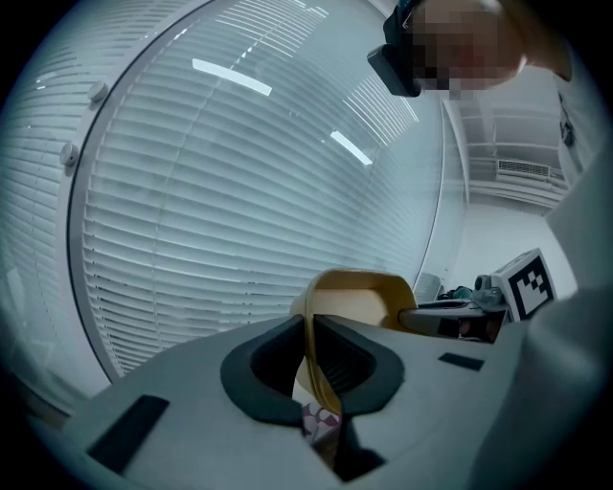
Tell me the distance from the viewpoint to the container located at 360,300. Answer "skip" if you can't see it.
That's 158 mm.
